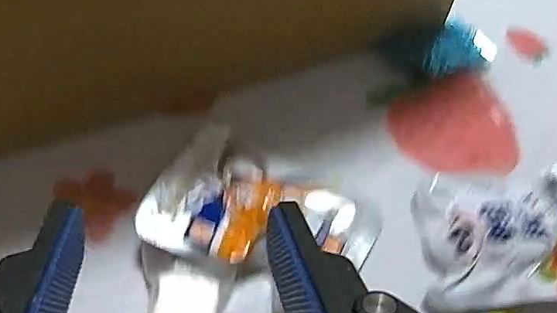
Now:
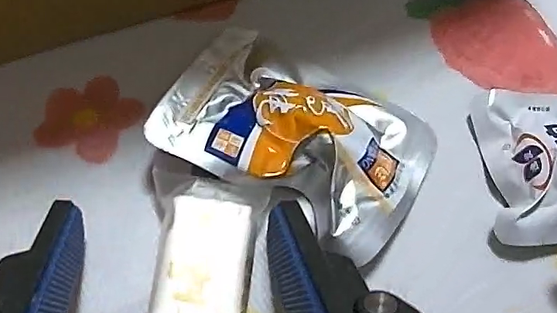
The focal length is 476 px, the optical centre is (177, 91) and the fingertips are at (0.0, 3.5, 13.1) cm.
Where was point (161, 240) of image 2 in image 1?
[149, 307]
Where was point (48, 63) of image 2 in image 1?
[54, 154]
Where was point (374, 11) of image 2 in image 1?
[337, 103]
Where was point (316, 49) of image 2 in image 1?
[282, 141]
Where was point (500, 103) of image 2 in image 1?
[444, 184]
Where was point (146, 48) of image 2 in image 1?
[137, 142]
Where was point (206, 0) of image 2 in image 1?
[194, 92]
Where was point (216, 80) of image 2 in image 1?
[195, 174]
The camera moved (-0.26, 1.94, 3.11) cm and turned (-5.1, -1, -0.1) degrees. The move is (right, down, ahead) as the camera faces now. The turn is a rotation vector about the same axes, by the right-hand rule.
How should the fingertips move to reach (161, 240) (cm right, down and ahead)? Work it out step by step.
Same point in image 1: (149, 307)
Lens distortion: too large to triangulate
Depth by eye ≈ 11.8 cm
Right of the camera = (x − centre x) × depth ÷ focal length = (161 − 177) × 11.8 ÷ 476 = -0.4 cm
Down from the camera = (y − centre y) × depth ÷ focal length = (240 − 91) × 11.8 ÷ 476 = 3.7 cm
From the fingertips = (right, down, depth) − fingertips = (-0.4, 3.7, 11.8) − (0.0, 3.5, 13.1) = (-0.4, 0.2, -1.3) cm
Would closing now pinch that exact spot? yes
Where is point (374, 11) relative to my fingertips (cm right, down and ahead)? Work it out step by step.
Same point in image 1: (337, 103)
Lens distortion: too large to triangulate
Depth by eye ≈ 18.1 cm
Right of the camera ≈ 8.1 cm
Down from the camera ≈ -3.3 cm
From the fingertips = (right, down, depth) − fingertips = (8.1, -3.3, 18.1) − (0.0, 3.5, 13.1) = (8.1, -6.8, 5.0) cm
Would closing now pinch that exact spot? no
